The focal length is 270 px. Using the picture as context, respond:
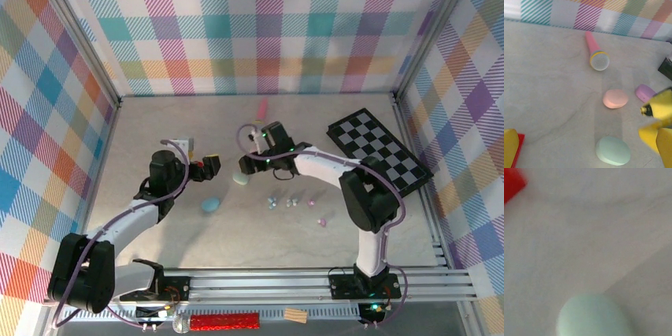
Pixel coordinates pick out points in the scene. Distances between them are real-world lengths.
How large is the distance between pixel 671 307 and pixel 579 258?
75mm

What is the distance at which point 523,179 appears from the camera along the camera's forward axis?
23.8 centimetres

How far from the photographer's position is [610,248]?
0.187 meters

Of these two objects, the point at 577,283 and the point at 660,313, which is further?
the point at 577,283

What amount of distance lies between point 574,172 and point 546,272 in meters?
0.083

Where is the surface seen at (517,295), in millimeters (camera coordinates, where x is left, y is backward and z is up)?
(54, -215, -35)

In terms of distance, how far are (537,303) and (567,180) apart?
0.328 feet

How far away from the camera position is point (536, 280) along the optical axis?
21.1 centimetres

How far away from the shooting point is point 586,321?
0.158 metres

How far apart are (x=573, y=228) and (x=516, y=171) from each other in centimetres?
7.7

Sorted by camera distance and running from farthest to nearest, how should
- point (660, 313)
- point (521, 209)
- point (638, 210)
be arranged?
point (521, 209) → point (638, 210) → point (660, 313)

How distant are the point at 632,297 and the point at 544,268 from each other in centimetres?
7.5

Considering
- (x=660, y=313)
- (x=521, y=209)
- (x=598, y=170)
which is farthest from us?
(x=521, y=209)

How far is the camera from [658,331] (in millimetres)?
158

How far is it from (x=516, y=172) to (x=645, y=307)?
0.158 meters

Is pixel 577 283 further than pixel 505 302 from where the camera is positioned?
No

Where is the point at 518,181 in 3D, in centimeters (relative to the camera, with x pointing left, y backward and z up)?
(5.7, -23.1, 5.9)

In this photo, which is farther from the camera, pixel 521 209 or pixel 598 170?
pixel 521 209

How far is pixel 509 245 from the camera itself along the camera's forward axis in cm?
23.2

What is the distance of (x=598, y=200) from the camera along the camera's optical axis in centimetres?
20.1

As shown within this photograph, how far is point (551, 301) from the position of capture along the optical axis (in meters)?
0.200

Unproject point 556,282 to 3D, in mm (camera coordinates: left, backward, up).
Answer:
(23, -201, -23)

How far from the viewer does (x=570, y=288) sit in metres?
0.195
